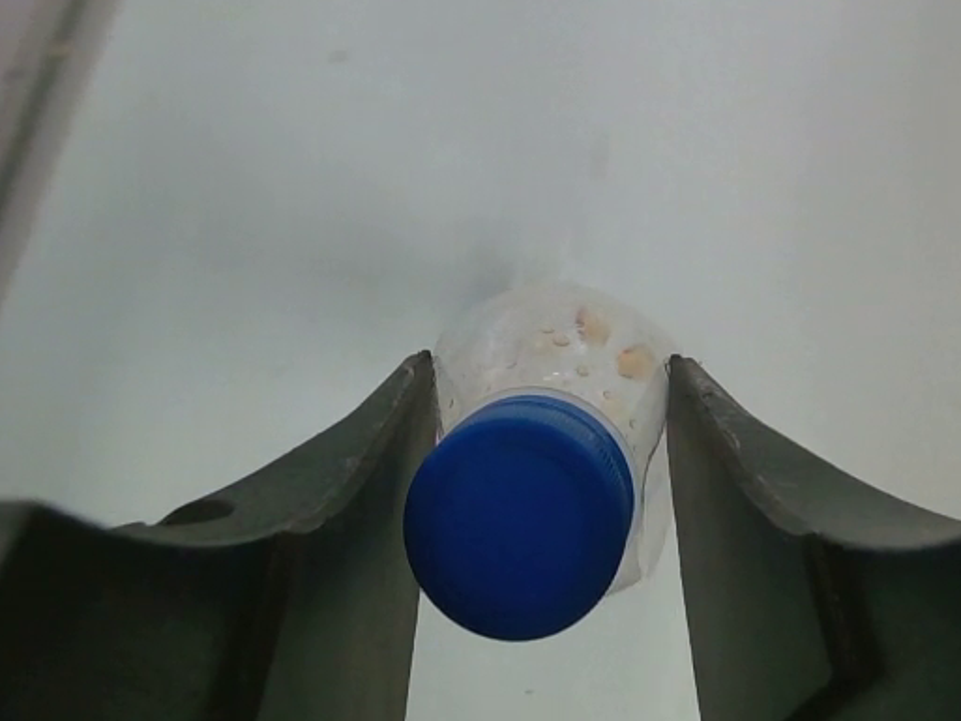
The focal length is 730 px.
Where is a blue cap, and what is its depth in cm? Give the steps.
Pixel: (517, 510)
Opposite edges: (436, 604), (608, 432)
Size in the image = √((608 − 436)² + (604 − 432)²) = 243 px
Actual size ≈ 3.3 cm
Distance = focal length × actual size / size in the image = 730 × 3.3 / 243 = 9.9 cm
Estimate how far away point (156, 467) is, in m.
0.319
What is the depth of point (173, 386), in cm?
32.5
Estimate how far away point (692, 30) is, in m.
0.404
